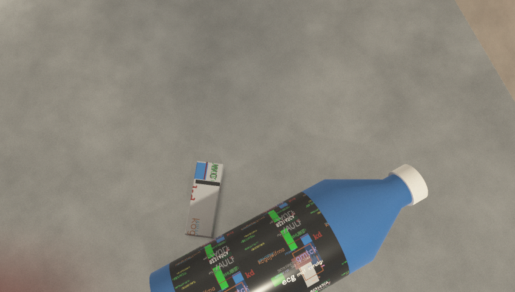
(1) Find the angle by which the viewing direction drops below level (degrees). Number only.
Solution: 73
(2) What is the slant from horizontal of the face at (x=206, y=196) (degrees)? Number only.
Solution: 0
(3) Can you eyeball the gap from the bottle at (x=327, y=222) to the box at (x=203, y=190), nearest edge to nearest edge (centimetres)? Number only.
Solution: 1
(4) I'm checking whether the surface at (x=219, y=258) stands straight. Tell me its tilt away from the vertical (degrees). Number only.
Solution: 57
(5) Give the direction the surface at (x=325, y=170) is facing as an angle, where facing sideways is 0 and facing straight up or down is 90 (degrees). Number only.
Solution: 90
